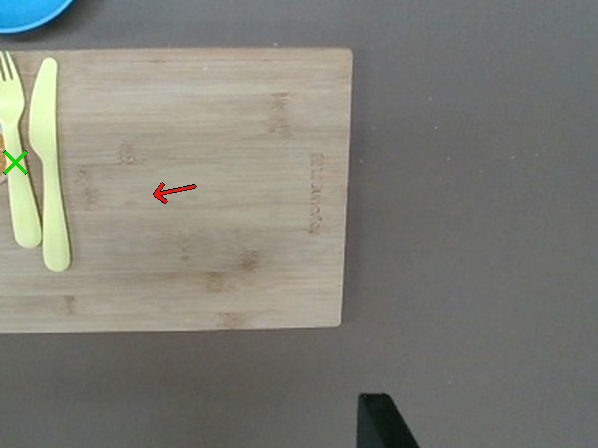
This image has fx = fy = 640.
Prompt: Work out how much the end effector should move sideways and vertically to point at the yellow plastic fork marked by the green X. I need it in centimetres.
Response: left: 14.4 centimeters and up: 3.6 centimeters

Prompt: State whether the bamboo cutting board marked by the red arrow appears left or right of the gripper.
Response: left

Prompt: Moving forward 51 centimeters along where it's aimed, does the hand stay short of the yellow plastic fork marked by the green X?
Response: no

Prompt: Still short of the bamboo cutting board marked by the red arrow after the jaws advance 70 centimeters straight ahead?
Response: no

